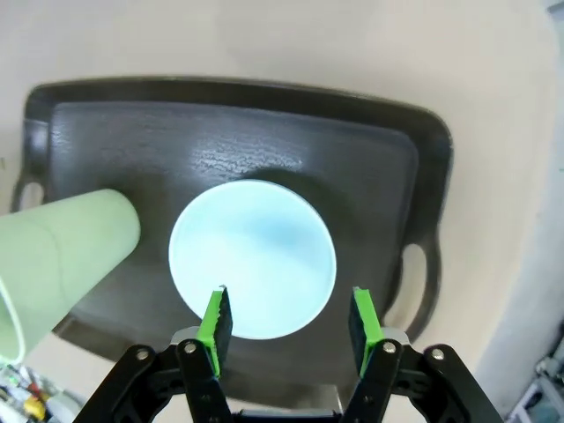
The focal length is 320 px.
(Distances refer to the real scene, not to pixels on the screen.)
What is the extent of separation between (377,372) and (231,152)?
7.74 inches

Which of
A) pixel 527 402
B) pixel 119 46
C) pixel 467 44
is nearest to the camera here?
pixel 467 44

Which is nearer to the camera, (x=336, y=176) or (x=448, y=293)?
(x=336, y=176)

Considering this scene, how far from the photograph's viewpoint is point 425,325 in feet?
0.76

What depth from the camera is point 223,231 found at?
20.7cm

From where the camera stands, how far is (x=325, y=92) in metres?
0.20

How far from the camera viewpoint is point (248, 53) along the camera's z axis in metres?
0.22

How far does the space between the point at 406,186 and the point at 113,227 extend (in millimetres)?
233

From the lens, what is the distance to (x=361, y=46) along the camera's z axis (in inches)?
8.43

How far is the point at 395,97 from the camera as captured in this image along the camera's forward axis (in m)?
0.22

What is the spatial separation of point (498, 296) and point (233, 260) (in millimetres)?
251

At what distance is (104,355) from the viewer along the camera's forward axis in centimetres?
29.6

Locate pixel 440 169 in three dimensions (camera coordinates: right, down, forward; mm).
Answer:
(113, -36, 214)

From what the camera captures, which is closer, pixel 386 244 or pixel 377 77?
pixel 377 77

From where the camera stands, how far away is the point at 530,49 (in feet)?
0.63

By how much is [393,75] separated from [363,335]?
19.2cm

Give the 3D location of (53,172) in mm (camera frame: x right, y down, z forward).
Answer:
(-240, -47, 266)

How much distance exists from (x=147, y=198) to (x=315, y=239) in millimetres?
156

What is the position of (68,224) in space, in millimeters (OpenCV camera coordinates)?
(-143, 4, 177)

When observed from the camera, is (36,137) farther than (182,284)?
Yes

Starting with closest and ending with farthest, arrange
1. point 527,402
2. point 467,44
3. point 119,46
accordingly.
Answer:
point 467,44 → point 119,46 → point 527,402

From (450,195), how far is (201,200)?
0.19 m

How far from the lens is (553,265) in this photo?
3.695 ft
